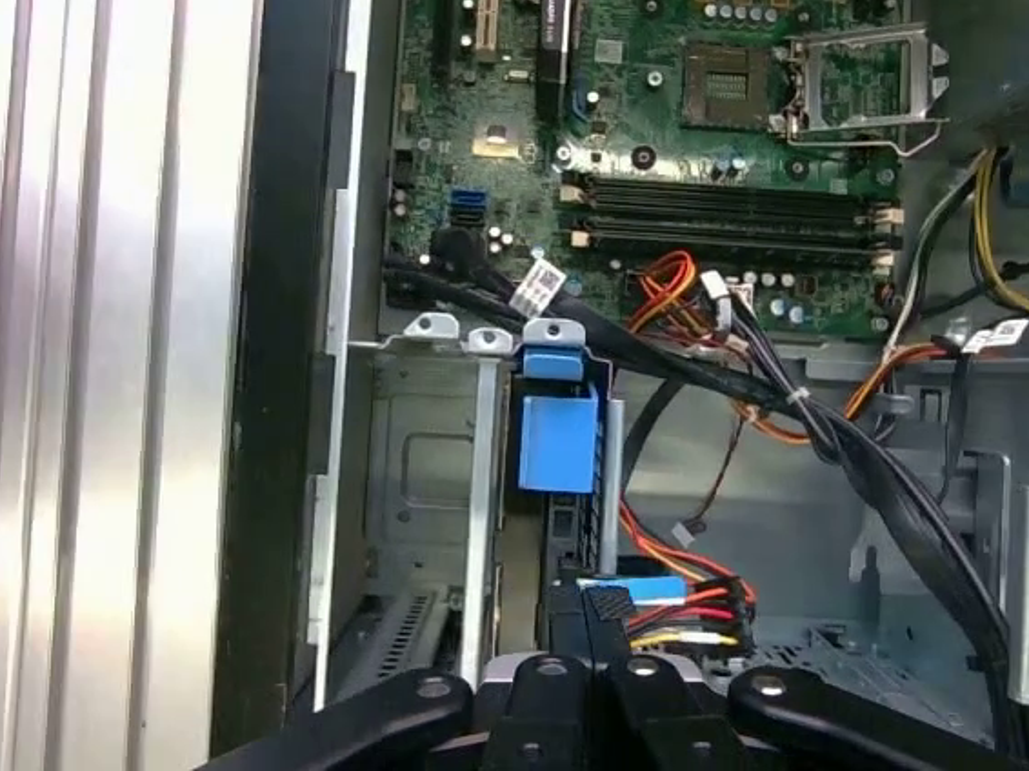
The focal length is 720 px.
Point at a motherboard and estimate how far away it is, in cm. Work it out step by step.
Location: (724, 117)
Edge pixels: (399, 86), (910, 122)
Size in the image = √((910 - 399)² + (122 - 86)²) = 512 px
Real size ≈ 23.8 cm
Depth = focal length × real size / size in the image = 720 × 23.8 / 512 = 33.5 cm
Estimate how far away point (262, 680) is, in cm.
18.2
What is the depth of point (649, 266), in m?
0.313
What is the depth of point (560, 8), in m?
0.280
